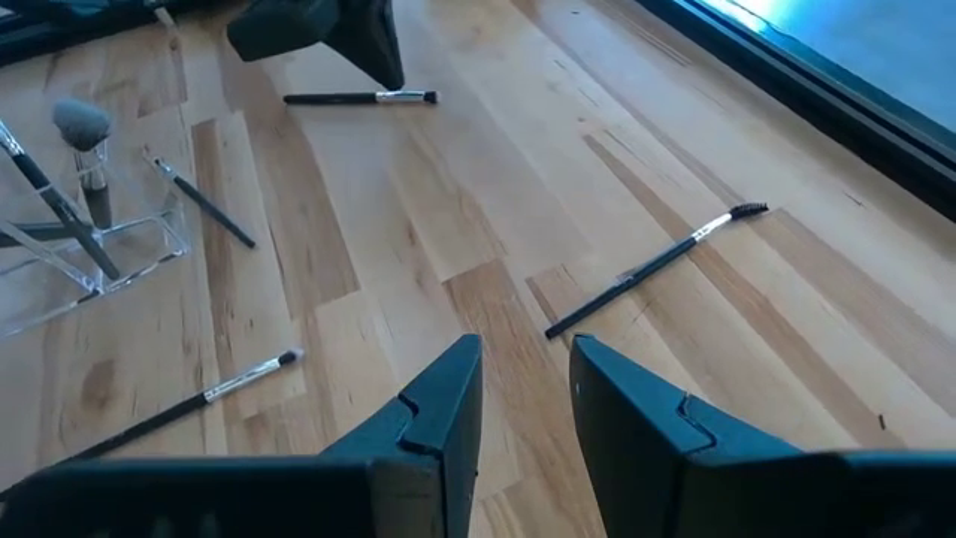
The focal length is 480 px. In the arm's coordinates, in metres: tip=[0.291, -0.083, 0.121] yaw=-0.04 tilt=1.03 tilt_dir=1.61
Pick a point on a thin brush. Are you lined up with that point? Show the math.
Thin brush: pixel (359, 99)
Spot straight below the gripper: (555, 495)
Offset right in the picture ≈ -0.133 m
Offset up in the picture ≈ 0.302 m
Picture right, in the arm's axes = (cos(yaw), sin(yaw)) = (cos(-0.04), sin(-0.04)) = (0.999, -0.040)
Picture up, in the arm's axes = (-sin(yaw), cos(yaw)) = (0.040, 0.999)
Move = offset right · picture right + offset up · picture up = -0.133 · (0.999, -0.040) + 0.302 · (0.040, 0.999) = (-0.121, 0.307) m
Goal = tip + move = (0.291, -0.083) + (-0.121, 0.307) = (0.170, 0.224) m
Length of the move = √((-0.121)² + 0.307²) = 0.330 m
Lined up (within 0.02 m)? 0.330 ≥ 0.02, so no
